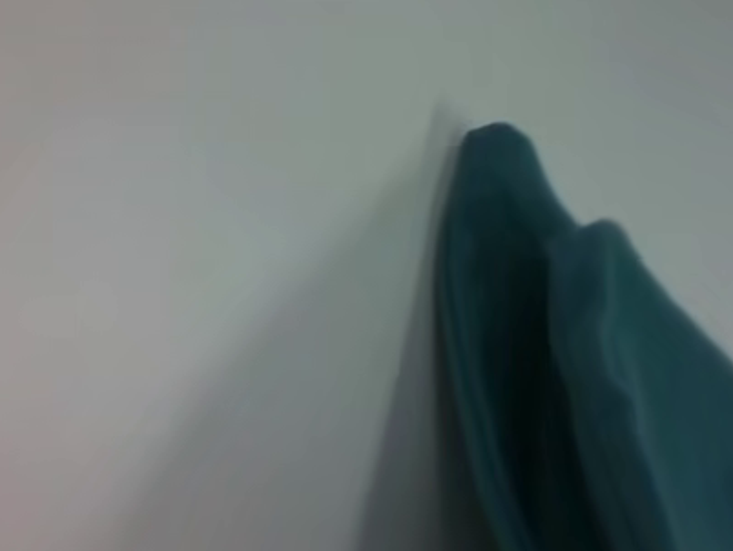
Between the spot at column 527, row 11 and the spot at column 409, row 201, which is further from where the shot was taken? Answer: spot at column 527, row 11
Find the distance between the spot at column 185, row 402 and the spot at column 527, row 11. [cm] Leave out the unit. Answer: 23.1
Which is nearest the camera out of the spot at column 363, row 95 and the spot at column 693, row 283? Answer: spot at column 363, row 95
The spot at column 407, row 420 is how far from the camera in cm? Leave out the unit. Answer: 24.5
